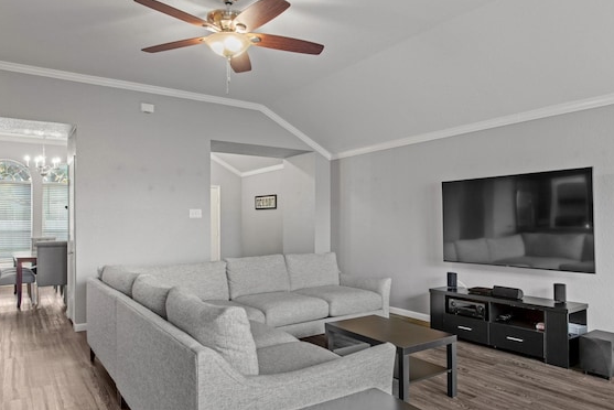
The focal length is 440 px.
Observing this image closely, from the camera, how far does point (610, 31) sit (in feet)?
9.95

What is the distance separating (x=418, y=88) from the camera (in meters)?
4.44

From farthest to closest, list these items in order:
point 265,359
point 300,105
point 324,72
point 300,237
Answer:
point 300,237, point 300,105, point 324,72, point 265,359

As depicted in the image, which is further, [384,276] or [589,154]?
[384,276]

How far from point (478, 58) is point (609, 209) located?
1.66m

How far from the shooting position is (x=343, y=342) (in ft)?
12.0

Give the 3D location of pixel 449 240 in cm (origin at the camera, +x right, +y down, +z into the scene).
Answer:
(153, 39, 468)

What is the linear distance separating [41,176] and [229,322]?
7.97 m

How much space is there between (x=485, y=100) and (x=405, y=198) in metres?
1.62

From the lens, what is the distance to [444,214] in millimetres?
4754

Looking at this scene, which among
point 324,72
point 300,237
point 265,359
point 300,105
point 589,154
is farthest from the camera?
point 300,237

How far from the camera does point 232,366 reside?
1.73 meters

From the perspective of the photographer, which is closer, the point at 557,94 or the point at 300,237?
the point at 557,94

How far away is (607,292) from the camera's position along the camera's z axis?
3578 mm

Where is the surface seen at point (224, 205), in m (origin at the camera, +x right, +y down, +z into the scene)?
(-1.71, 0.02, 9.19)

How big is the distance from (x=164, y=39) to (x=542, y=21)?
3016 millimetres

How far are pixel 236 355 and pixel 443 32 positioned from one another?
3.07m

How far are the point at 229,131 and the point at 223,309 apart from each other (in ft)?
13.5

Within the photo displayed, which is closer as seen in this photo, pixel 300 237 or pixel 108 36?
pixel 108 36

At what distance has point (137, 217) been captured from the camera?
16.5 ft

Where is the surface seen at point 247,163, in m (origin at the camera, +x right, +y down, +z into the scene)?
(-1.16, -0.81, 8.71)

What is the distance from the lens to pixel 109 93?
494cm

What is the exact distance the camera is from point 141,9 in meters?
3.33
